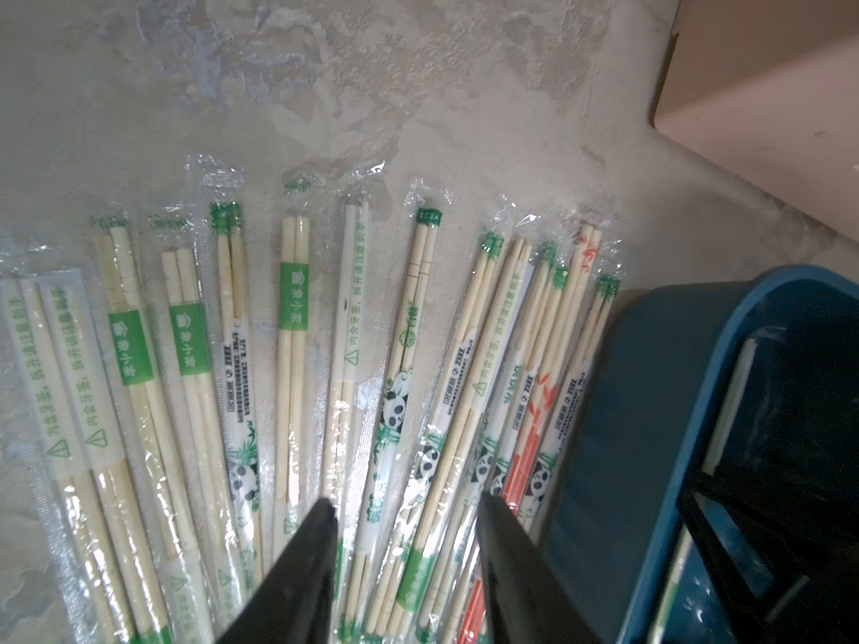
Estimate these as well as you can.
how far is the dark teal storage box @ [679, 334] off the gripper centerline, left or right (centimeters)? right: 11.3cm
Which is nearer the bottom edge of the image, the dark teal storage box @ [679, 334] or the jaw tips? the jaw tips
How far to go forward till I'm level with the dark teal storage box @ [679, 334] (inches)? 2.7in
